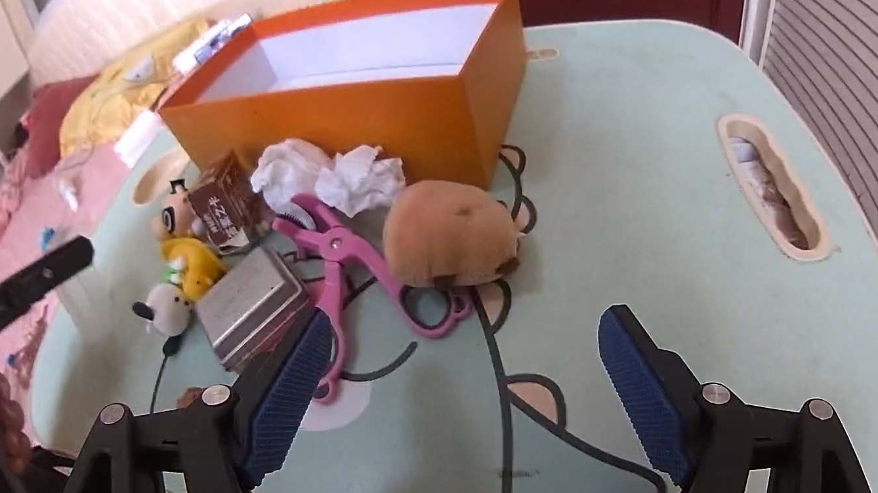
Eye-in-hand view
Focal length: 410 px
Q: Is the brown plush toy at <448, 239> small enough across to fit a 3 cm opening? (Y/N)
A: N.
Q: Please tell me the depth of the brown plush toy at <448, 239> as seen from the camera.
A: 14.9 cm.
